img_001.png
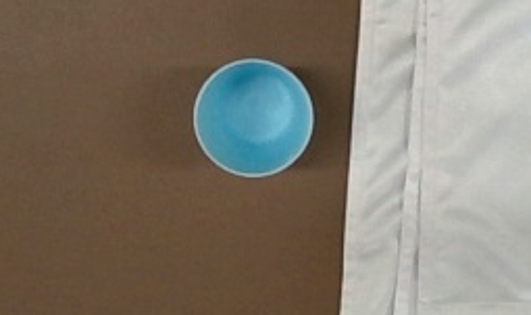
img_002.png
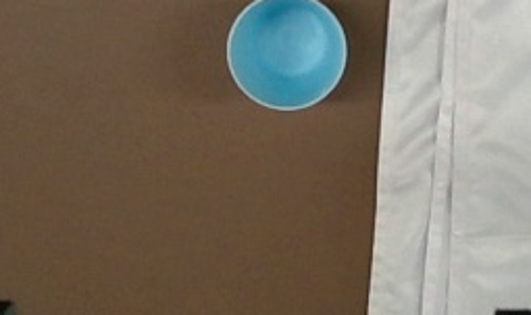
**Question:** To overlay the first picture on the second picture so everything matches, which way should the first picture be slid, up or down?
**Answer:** up

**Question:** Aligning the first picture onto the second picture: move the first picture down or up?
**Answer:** up

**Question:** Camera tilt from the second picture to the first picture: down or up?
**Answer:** up

